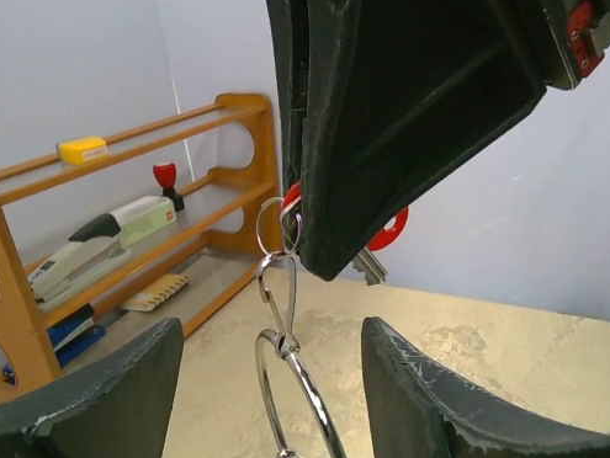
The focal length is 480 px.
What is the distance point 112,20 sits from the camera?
74.7cm

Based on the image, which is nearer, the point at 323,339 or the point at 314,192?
the point at 314,192

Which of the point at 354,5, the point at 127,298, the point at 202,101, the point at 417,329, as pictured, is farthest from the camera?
the point at 202,101

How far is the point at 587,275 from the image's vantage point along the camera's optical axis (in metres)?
0.679

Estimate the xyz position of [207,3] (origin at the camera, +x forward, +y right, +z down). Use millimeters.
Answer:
(785, -158, -366)

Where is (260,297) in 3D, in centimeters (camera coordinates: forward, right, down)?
(77.9, -7.3, 11.2)

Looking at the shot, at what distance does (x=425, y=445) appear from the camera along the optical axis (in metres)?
0.077

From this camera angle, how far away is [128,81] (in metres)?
0.783

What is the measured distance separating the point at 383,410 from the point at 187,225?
2.088 feet

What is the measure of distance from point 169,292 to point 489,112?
29.32 inches

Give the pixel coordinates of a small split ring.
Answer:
(274, 227)

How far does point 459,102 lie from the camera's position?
5.15 inches

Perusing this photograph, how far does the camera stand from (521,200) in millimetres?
681

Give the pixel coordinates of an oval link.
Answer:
(284, 297)

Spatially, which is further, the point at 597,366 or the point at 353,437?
the point at 597,366

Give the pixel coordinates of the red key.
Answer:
[392, 228]

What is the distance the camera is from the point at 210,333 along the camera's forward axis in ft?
2.310

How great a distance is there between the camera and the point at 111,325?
748mm

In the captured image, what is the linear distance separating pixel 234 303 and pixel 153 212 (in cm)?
19.6

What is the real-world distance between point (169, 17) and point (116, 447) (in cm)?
86.4
